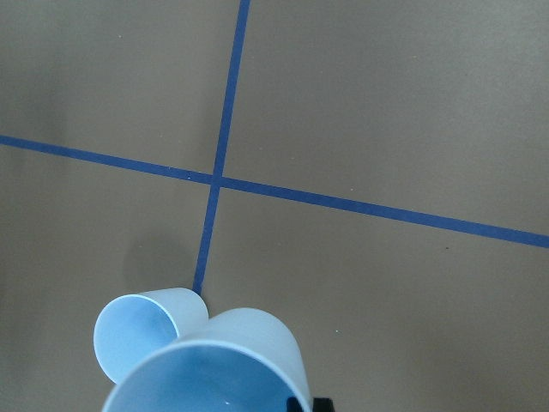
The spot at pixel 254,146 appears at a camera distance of 14.5 inches.
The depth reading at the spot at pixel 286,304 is 14.2 inches.
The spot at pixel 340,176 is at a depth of 13.8 inches.
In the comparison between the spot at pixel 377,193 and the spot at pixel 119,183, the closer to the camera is the spot at pixel 377,193.
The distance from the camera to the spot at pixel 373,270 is 13.6 inches.
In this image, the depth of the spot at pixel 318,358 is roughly 13.9 inches.
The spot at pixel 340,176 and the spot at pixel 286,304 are 4.9 inches apart.
